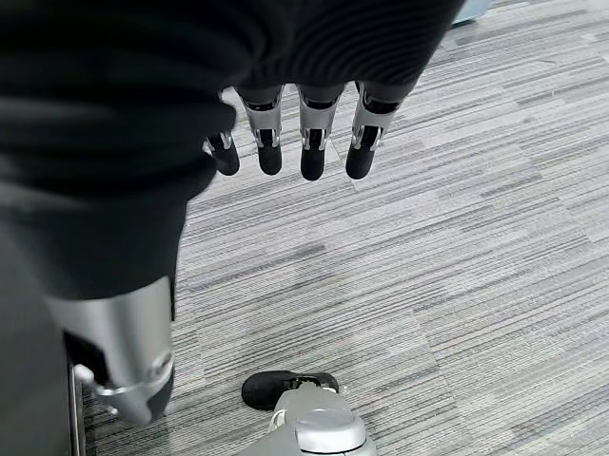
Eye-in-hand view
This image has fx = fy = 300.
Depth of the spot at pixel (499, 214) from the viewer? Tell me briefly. Roughly 69.3 centimetres from the viewpoint.
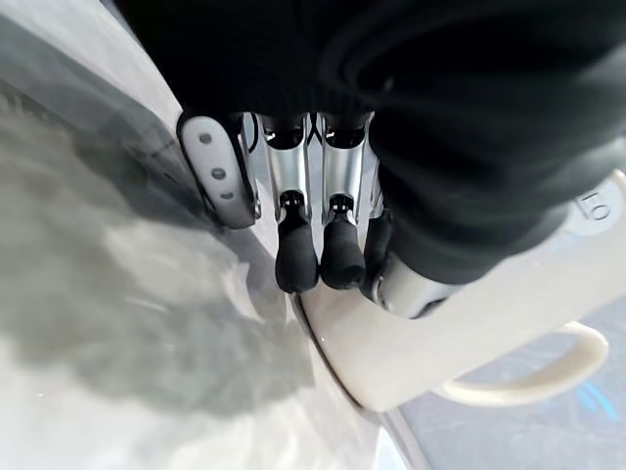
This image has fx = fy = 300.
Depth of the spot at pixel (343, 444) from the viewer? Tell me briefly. Roughly 13.9 centimetres from the viewpoint.
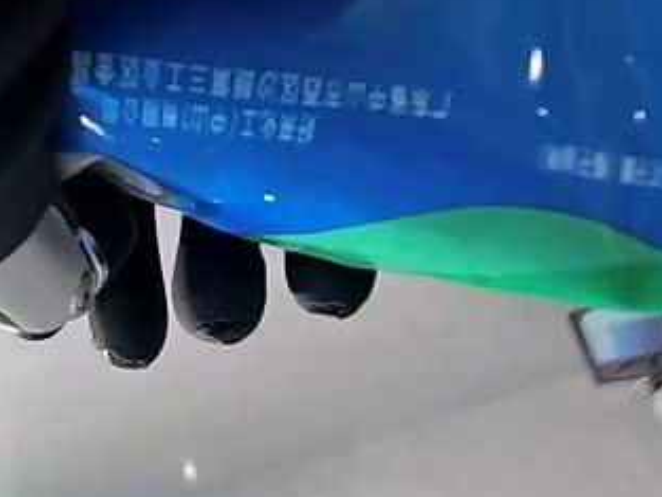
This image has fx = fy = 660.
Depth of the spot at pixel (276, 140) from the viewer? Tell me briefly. Roughly 9.4 centimetres from the viewpoint.
